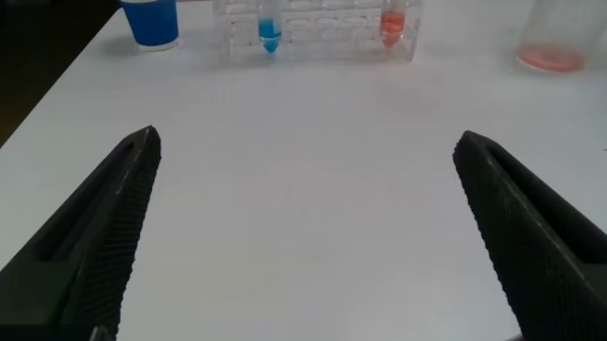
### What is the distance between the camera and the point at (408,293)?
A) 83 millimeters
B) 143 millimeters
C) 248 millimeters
C)

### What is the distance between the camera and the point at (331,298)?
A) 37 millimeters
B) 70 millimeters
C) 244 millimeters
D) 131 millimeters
C)

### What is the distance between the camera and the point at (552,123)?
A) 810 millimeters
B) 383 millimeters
B)

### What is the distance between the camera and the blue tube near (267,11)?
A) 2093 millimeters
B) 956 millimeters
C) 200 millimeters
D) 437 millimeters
D)

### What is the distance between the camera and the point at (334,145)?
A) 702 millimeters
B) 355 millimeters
B)

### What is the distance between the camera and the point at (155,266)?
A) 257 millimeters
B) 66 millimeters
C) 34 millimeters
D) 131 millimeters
A)

